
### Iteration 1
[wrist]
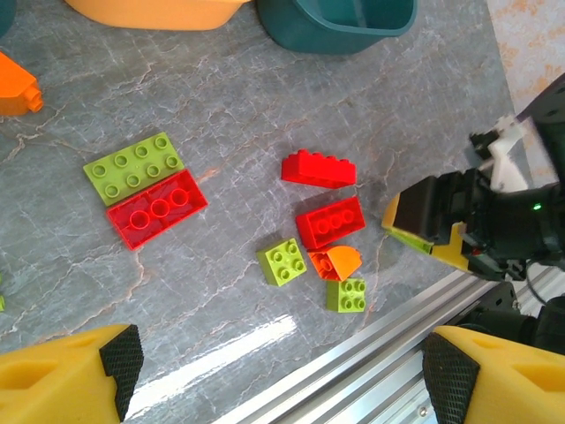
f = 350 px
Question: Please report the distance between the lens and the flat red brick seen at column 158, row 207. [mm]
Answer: roughly 248mm


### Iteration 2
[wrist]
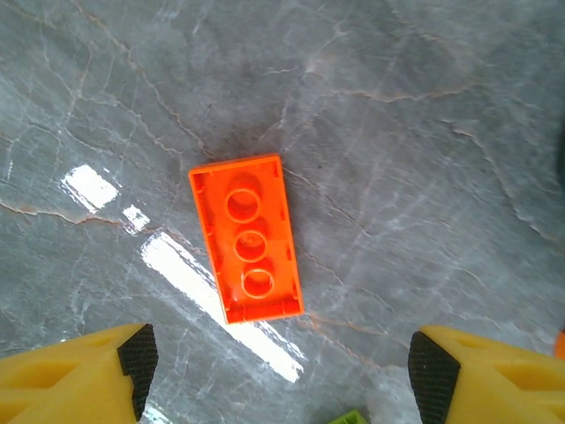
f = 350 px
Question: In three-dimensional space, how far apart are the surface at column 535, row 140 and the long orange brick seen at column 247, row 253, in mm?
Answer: roughly 121mm


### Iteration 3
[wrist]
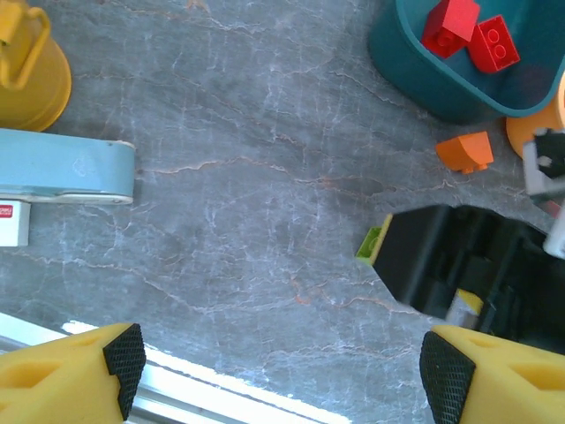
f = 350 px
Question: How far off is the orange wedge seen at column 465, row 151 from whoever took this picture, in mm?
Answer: roughly 302mm

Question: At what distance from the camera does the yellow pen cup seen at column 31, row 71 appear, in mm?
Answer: roughly 189mm

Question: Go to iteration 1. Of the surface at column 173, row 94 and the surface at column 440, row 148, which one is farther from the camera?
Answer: the surface at column 440, row 148


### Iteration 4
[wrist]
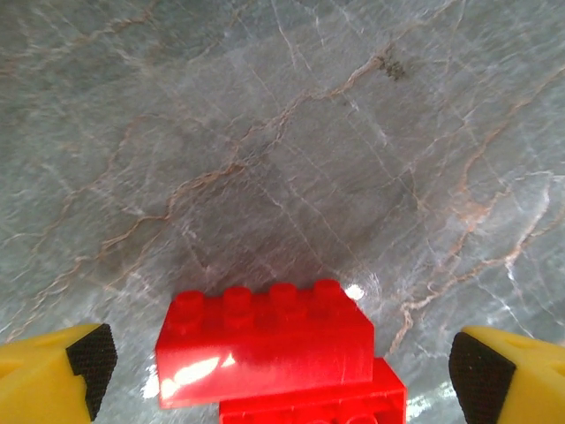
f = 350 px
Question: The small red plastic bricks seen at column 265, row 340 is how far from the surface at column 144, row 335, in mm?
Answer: roughly 53mm

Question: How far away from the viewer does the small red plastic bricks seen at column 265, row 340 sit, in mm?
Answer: roughly 98mm

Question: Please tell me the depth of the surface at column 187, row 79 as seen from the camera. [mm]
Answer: roughly 112mm


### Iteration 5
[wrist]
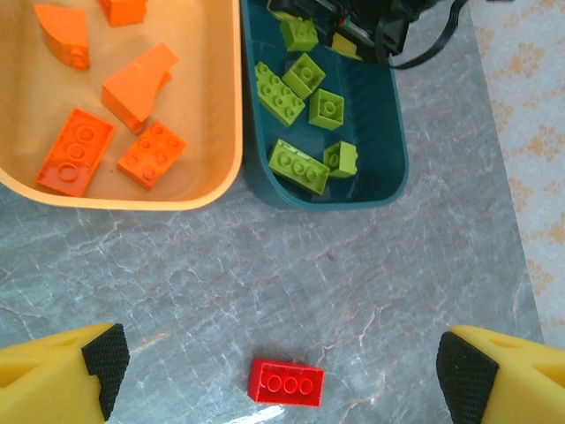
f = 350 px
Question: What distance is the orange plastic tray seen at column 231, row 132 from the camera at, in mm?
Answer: roughly 272mm

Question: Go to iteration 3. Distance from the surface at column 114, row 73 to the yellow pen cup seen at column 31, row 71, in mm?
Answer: roughly 78mm


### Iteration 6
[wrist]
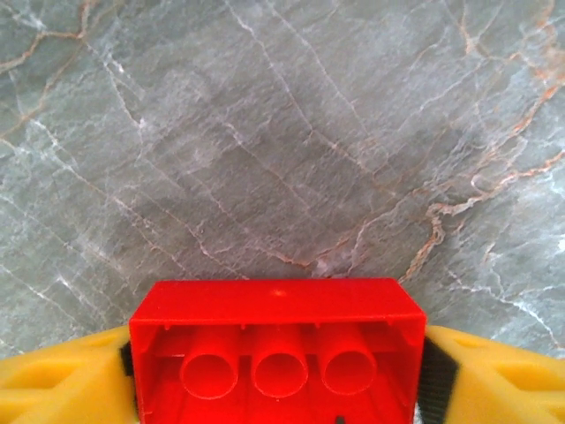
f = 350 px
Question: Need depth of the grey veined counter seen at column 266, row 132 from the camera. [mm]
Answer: roughly 87mm

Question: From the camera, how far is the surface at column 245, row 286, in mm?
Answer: roughly 89mm

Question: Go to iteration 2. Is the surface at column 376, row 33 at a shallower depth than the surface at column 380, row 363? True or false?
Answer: true

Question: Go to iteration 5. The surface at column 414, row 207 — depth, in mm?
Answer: roughly 435mm

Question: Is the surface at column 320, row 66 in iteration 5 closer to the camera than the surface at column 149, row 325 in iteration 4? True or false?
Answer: false

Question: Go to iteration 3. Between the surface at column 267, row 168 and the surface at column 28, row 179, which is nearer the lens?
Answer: the surface at column 28, row 179

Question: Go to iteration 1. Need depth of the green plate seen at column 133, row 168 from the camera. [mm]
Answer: roughly 251mm

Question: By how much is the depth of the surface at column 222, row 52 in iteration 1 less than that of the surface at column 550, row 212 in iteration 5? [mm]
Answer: 238mm

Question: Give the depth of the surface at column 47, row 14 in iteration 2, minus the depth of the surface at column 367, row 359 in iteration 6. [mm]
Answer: 33mm

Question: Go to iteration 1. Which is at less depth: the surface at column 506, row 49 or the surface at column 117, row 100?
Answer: the surface at column 117, row 100

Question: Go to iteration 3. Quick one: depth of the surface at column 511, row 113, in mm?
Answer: roughly 272mm

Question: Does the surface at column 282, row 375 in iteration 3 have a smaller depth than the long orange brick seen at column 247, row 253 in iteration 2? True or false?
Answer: false

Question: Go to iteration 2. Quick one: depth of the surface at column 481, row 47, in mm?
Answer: roughly 123mm

